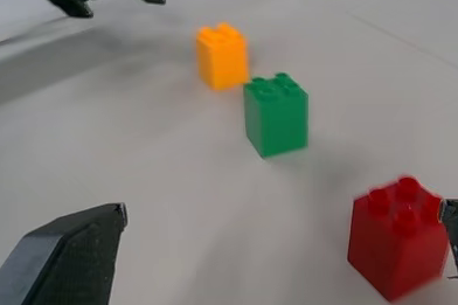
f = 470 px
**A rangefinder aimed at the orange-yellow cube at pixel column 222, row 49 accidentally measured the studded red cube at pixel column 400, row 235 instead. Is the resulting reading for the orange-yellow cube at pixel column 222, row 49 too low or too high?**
Too low.

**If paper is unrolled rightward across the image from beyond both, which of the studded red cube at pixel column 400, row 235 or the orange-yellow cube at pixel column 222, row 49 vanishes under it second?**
The studded red cube.

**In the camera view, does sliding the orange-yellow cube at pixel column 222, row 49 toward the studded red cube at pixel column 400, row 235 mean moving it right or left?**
Right.

